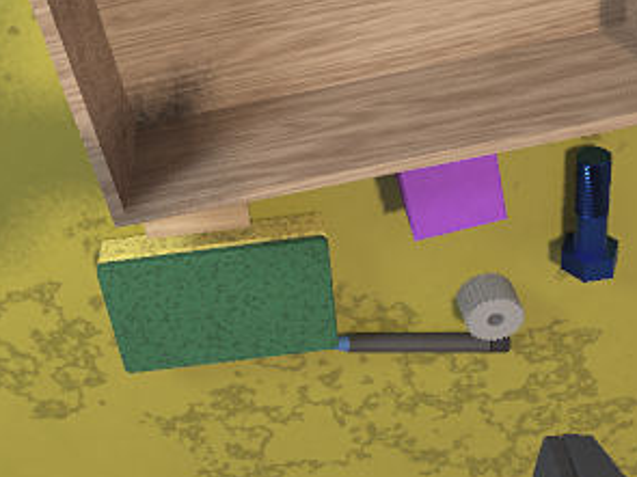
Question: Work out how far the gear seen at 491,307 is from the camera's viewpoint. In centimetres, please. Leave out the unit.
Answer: 46.7

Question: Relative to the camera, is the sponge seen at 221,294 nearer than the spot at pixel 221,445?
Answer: yes

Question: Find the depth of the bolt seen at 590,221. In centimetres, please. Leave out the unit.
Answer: 43.8

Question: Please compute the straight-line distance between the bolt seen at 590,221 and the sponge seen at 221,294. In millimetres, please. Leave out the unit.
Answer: 184

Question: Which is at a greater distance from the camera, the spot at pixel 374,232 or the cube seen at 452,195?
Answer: spot at pixel 374,232

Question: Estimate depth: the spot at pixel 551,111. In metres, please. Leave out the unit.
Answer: 0.349

